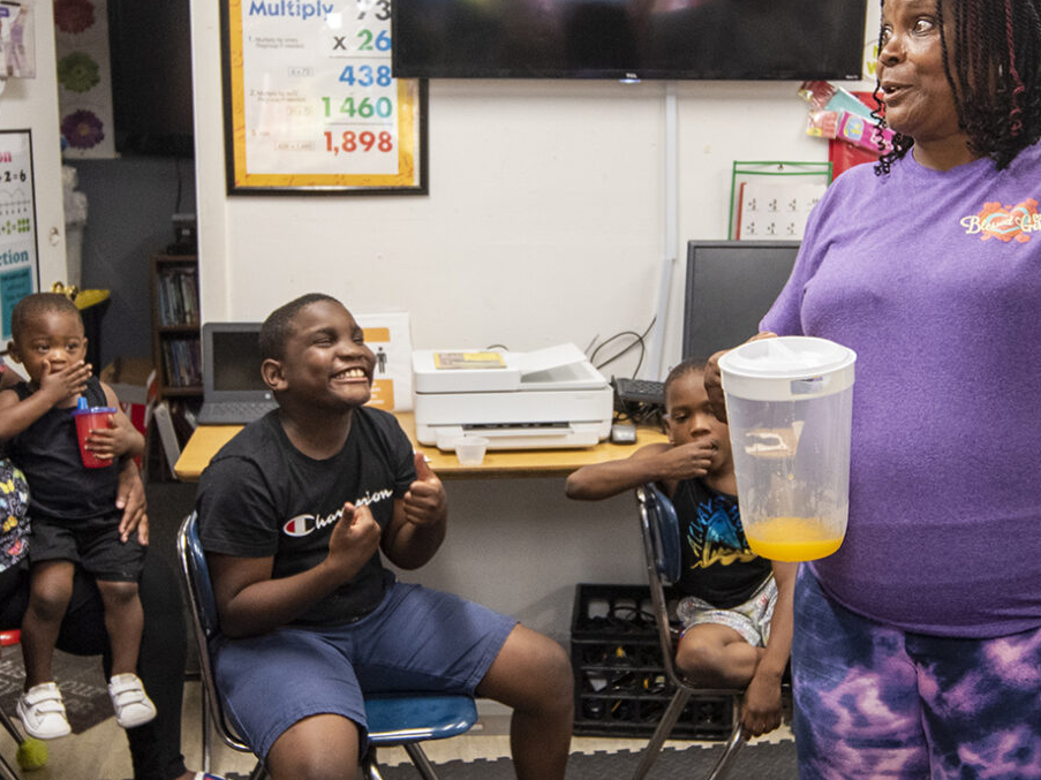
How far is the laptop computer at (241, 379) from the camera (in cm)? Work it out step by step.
Opposite edges: (236, 321), (236, 424)
Physical size ≈ 25.9 cm
Apparent size = 424 − 321 = 103 px
Focal length ≈ 1390 px
Depth = focal length × physical size ÷ apparent size = 1390 × 25.9 ÷ 103 = 349.5 cm
